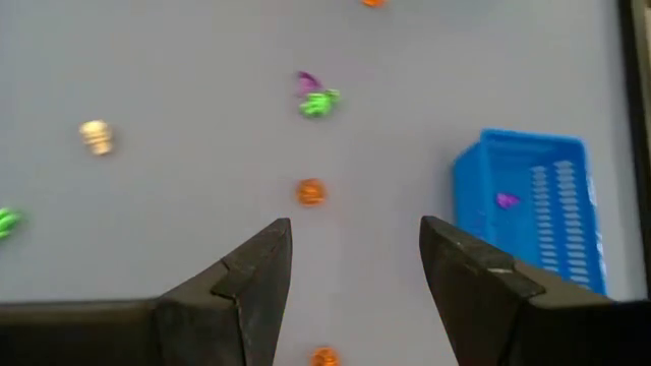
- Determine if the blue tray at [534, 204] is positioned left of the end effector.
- no
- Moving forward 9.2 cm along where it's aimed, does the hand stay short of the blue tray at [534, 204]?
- yes
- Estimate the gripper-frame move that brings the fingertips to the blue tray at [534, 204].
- right by 20.1 cm, then down by 8.2 cm, then forward by 20.6 cm
